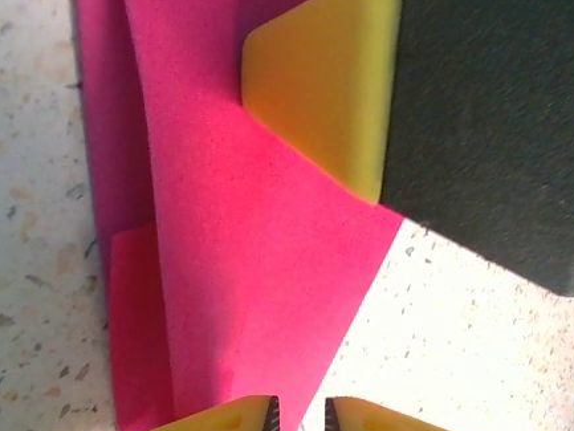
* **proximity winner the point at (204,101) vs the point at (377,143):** the point at (377,143)
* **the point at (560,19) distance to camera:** 0.066 m
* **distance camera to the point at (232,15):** 0.100 m
